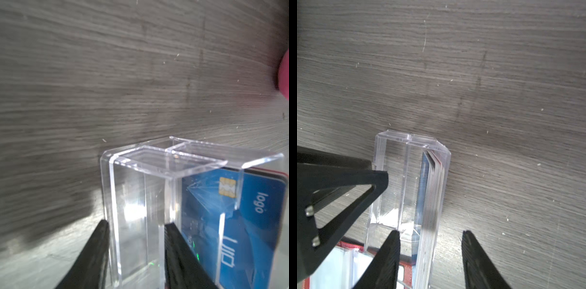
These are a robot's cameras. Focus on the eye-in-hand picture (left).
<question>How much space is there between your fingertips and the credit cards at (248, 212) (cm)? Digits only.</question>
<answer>6.8</answer>
